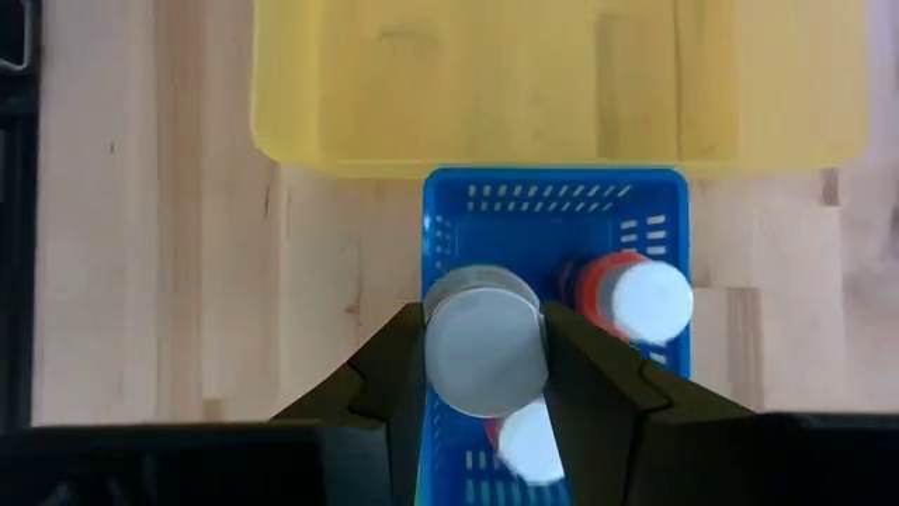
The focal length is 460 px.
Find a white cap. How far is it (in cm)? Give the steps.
Position in the image: (651, 304)
Opposite edges: (612, 295), (692, 308)
Span in pixels = sqrt((692 - 612)^2 + (308 - 295)^2) = 81 px
Real span: about 2.7 cm
Distance from the camera = focal length * real span / span in pixels = 460 * 2.7 / 81 = 15.3 cm
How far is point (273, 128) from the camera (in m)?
0.20
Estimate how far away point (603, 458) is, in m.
0.08
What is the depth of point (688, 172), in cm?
20.3
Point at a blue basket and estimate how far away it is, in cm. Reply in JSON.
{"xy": [526, 219], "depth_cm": 25.0}
